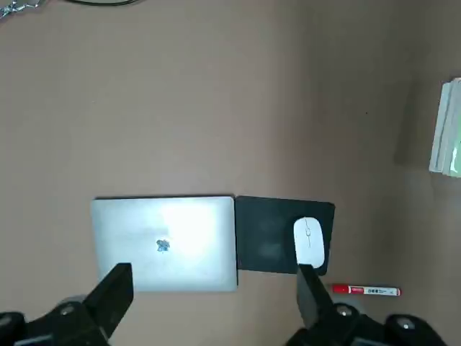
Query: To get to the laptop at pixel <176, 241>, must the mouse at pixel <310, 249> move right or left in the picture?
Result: left
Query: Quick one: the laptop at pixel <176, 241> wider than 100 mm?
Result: yes
